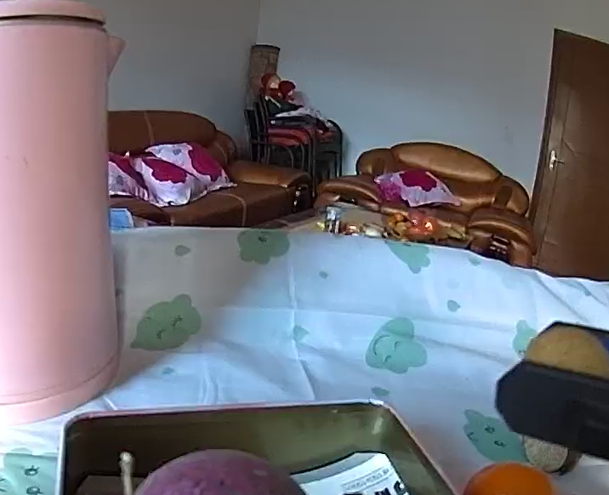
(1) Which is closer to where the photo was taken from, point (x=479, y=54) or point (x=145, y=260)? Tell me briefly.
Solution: Point (x=145, y=260) is closer to the camera.
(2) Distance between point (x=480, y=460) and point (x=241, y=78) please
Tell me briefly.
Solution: Around 4.6 m, point to point.
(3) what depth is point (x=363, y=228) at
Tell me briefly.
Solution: Around 2.2 m.
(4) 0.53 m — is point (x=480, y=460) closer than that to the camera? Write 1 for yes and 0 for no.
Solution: 1
